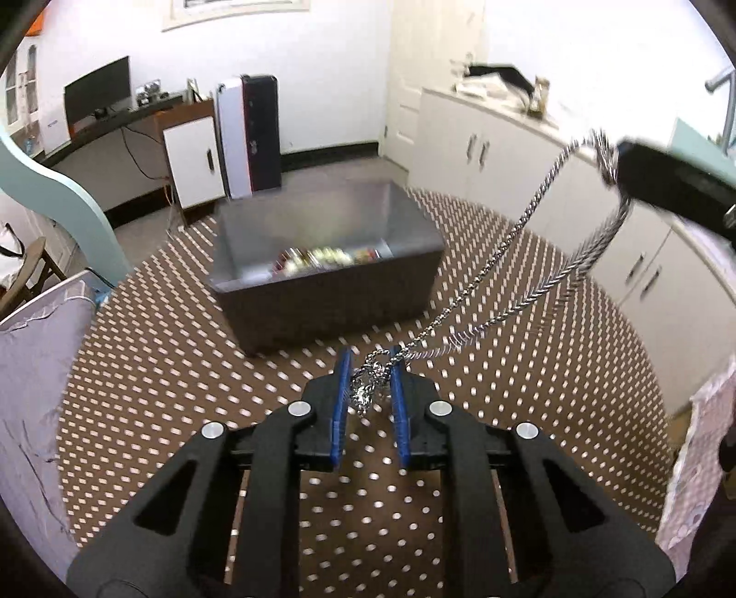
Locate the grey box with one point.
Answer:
(331, 295)

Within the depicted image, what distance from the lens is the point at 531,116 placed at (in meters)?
0.899

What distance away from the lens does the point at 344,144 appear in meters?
2.127

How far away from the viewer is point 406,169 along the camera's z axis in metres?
2.089

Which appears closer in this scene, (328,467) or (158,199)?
(328,467)

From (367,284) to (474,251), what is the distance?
0.511 ft

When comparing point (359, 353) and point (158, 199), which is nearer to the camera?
point (359, 353)

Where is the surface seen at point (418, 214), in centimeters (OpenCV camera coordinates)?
(3.5, -5.0, 19.7)

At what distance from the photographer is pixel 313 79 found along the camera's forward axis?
5.339ft

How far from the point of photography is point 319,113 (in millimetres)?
1845

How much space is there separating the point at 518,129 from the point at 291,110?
1.615 meters

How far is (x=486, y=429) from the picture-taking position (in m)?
0.070

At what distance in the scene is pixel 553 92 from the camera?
0.881 meters

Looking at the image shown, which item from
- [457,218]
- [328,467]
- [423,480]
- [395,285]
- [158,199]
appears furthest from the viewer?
[158,199]

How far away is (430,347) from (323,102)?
2.169 metres

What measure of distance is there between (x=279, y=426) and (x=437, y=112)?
4.263 ft

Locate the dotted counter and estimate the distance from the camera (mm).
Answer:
(161, 368), 154 mm

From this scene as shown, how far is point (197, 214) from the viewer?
140.2cm

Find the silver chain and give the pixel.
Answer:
[499, 251]

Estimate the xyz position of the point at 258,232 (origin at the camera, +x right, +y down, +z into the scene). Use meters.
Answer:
(-0.088, -0.041, 0.211)
